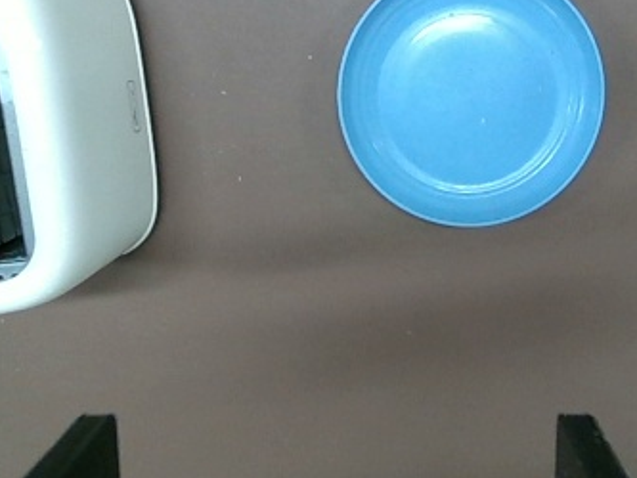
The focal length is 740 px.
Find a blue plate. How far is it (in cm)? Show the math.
Position in the image: (471, 83)
Edges: (339, 93), (603, 93)
Size in the image = 603 - 339 = 264 px
Actual size ≈ 19.8 cm
Depth = focal length · actual size / size in the image = 740 · 19.8 / 264 = 55.5 cm
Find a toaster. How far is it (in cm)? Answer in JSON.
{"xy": [18, 31], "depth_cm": 41.4}
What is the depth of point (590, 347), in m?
0.601
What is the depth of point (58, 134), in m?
0.427
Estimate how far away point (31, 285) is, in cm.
43.0
